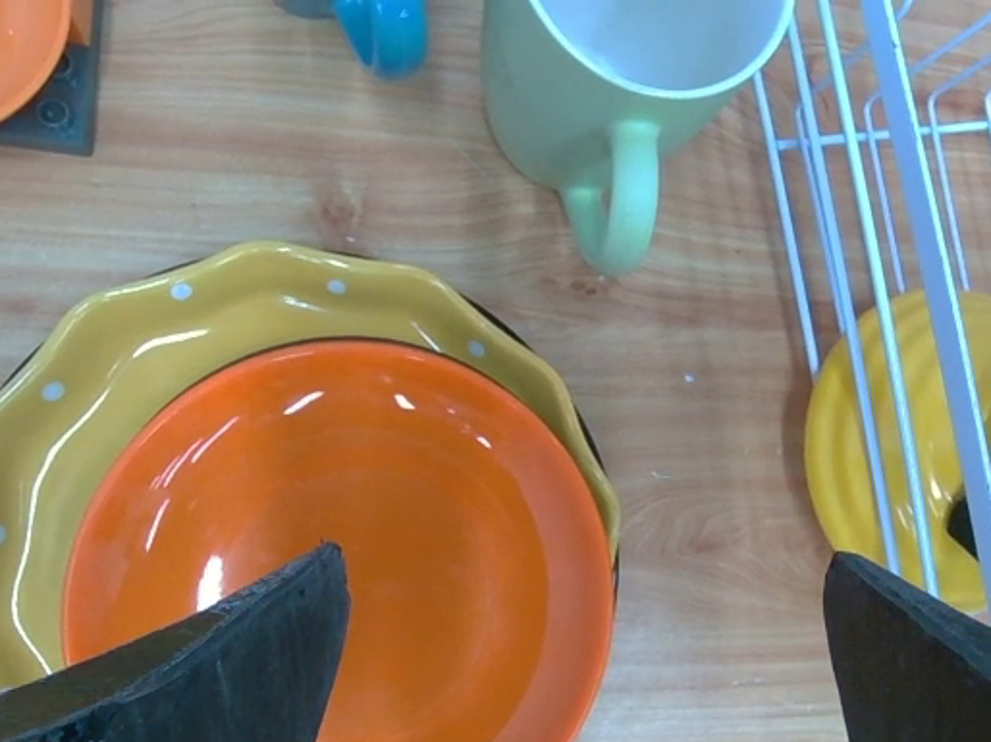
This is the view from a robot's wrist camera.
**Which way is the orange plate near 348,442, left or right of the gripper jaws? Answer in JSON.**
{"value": "left"}

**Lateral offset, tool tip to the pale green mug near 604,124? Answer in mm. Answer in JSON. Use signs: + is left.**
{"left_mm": -4}

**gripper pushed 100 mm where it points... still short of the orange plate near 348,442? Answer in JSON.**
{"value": false}

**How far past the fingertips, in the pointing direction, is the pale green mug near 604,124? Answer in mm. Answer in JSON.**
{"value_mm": 142}

